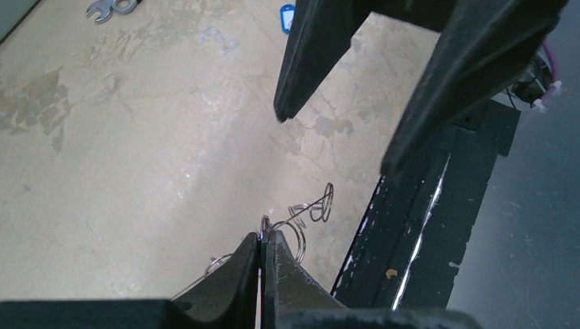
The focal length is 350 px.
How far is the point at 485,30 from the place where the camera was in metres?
0.106

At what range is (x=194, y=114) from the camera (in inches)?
17.01

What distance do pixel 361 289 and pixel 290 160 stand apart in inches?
6.50

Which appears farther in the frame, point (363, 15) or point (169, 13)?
point (169, 13)

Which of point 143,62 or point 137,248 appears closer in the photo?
point 137,248

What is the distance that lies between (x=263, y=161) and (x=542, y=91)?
357 mm

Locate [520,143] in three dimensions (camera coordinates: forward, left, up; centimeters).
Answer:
(41.7, -27.6, 2.5)

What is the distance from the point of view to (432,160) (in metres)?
0.410

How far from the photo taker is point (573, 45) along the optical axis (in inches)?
18.18

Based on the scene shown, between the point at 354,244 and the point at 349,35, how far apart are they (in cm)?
27.0

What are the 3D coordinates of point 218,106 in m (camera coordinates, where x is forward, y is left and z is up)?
(0.436, 0.089, 0.072)

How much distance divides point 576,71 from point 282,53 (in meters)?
0.377

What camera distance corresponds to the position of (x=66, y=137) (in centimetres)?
42.1

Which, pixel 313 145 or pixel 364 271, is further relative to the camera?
pixel 313 145

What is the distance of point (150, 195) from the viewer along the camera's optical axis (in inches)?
15.68

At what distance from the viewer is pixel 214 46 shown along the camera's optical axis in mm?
465

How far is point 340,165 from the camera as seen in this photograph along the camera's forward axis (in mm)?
413

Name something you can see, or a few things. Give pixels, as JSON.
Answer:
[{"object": "blue-tagged key", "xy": [287, 16]}]
